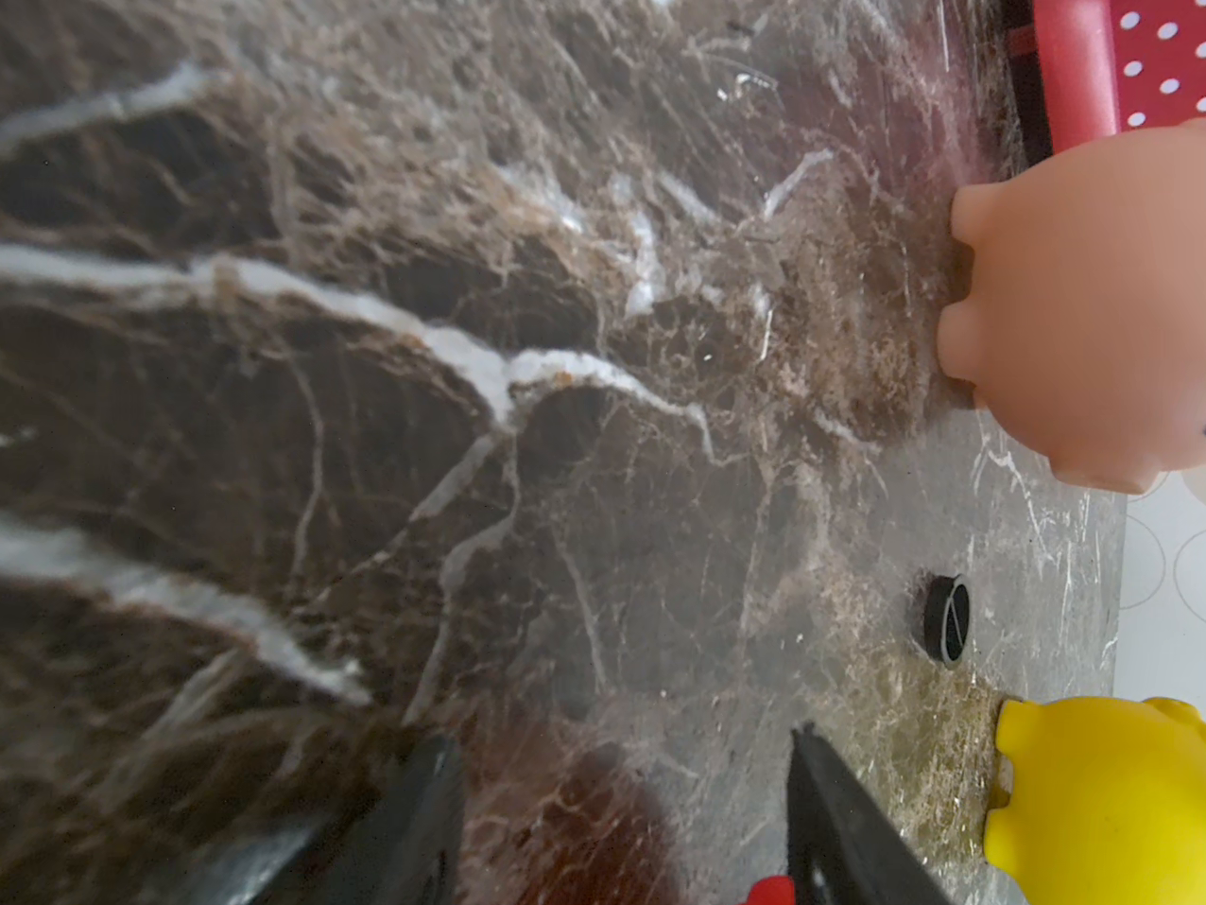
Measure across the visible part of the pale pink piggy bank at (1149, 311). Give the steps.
Real size ≈ 10.7 cm
Endpoints: (1100, 139), (1194, 466)
Size in pixels = √((1194 − 1100)² + (466 − 139)²) = 340 px
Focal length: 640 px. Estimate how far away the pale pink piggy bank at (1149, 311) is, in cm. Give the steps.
Depth = focal length × real size / size in pixels = 640 × 10.7 / 340 = 20.1 cm
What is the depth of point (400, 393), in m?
0.092
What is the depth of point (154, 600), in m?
0.072
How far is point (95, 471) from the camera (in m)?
0.068
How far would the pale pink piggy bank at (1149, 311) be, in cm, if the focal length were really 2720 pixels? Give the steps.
Depth = focal length × real size / size in pixels = 2720 × 10.7 / 340 = 85.6 cm
